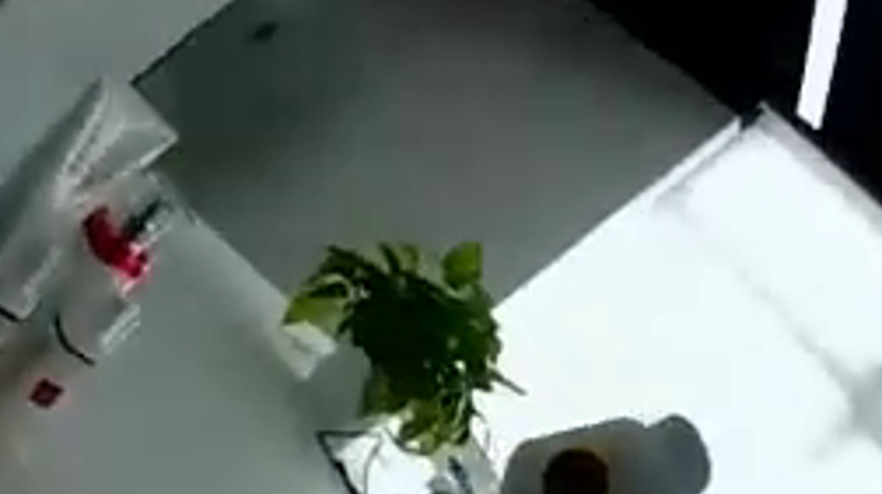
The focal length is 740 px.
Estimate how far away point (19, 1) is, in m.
2.067
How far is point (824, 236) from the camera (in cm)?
253.9
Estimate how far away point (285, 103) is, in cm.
309.4
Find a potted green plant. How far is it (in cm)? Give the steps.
Pixel: (414, 313)
Endpoints: (356, 252), (475, 398)
Span in pixels = √((475 − 356)² + (398 − 252)²) = 188 px
Real span ≈ 30.6 cm
Depth = focal length × real span ÷ span in pixels = 740 × 30.6 ÷ 188 = 120.4 cm
